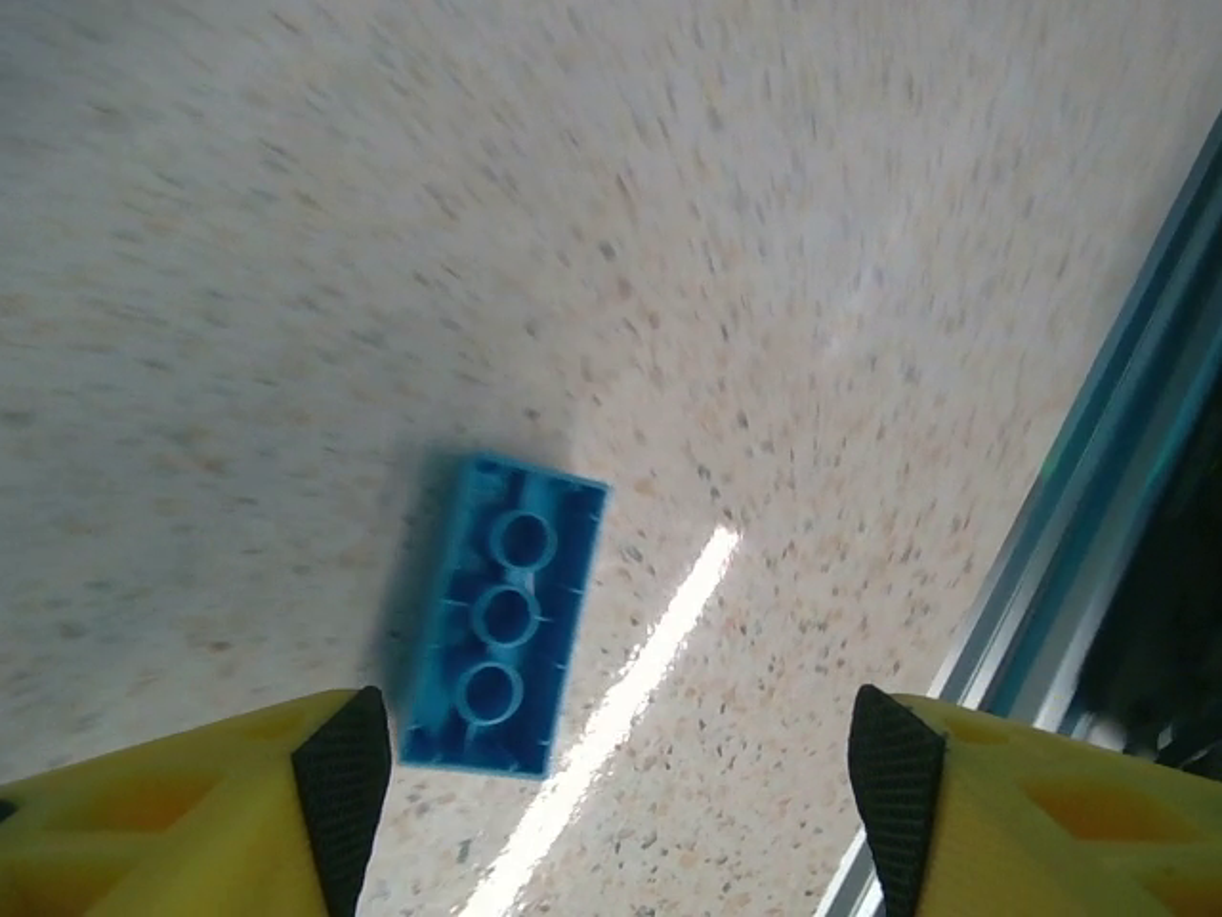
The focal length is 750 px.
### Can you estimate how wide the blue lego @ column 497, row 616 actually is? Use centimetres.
That'd be about 3.1 centimetres.

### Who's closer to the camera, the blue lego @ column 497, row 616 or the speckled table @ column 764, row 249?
The blue lego, it seems.

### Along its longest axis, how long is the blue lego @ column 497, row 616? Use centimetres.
I'd guess 6.4 centimetres.

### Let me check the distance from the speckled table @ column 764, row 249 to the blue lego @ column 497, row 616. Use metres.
Looks like 0.123 metres.

